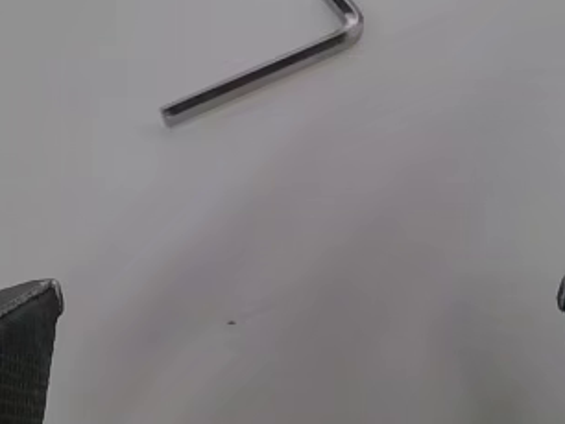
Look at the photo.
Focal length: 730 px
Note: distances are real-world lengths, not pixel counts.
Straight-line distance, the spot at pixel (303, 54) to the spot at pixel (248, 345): 9.4 centimeters.
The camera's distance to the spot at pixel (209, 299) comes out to 16.6 centimeters.
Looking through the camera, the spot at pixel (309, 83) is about 21.0 centimeters away.
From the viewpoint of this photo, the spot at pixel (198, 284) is 16.9 centimeters away.
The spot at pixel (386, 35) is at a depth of 21.8 centimeters.
